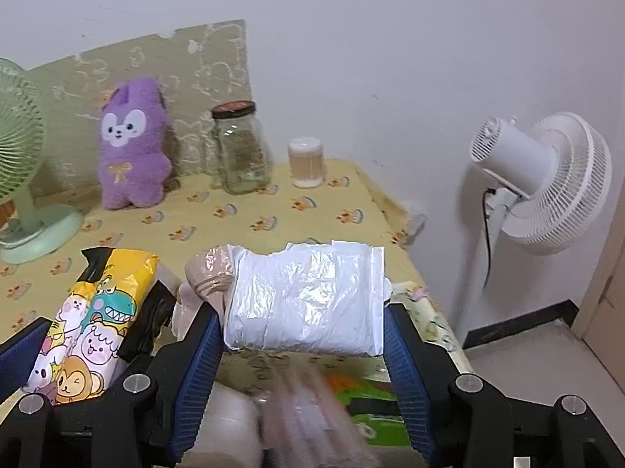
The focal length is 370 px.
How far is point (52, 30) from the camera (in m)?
0.514
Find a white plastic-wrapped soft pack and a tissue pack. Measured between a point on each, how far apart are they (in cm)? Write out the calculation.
White plastic-wrapped soft pack: at (305, 298), depth ~ 11.3 cm
Tissue pack: at (96, 322), depth ~ 11.1 cm
Offset across the image ~ 7.4 cm
Depth offset = 11.3 - 11.1 = 0.2 cm
Total distance = sqrt(offset across the image**2 + depth offset**2) = sqrt(7.4**2 + 0.2**2) = 7.4 cm
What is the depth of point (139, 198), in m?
0.579
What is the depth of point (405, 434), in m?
0.176
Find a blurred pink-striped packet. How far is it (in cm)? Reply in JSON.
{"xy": [323, 430], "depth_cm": 16.3}
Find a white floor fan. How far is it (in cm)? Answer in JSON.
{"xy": [545, 178], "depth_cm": 56.6}
